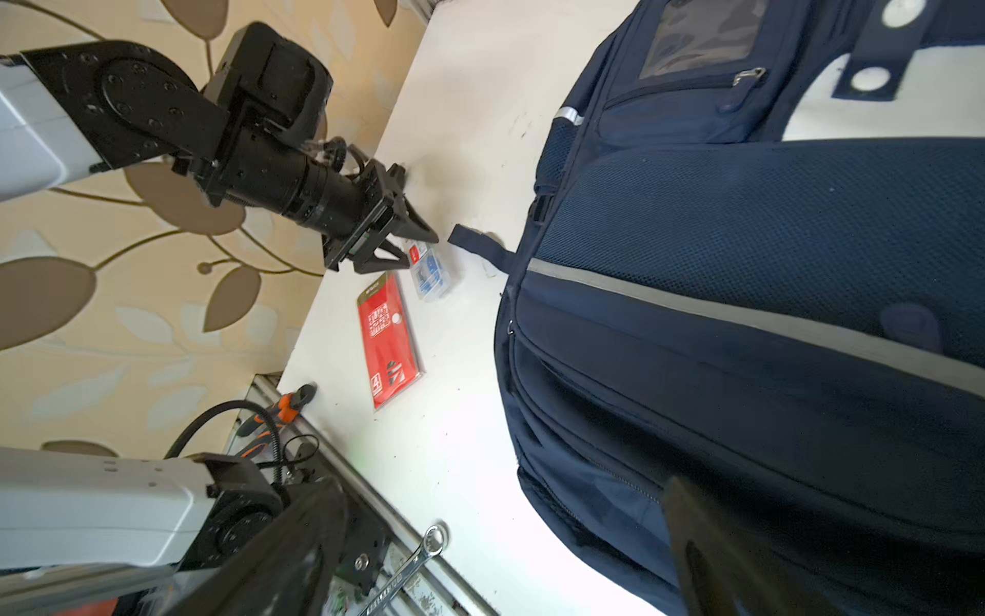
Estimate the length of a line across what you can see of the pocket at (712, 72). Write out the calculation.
True size ≈ 12.4 cm
Opposite edges: (616, 72), (787, 72)
Size in pixels = 787 - 616 = 171 px
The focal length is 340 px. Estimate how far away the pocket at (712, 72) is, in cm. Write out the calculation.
Distance = focal length × true size / size in pixels = 340 × 12.4 / 171 = 24.7 cm
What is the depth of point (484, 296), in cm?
38.4
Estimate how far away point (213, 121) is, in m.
0.256
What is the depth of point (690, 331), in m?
0.165
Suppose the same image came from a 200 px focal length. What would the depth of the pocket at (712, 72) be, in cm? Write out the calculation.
Distance = focal length × true size / size in pixels = 200 × 12.4 / 171 = 14.5 cm
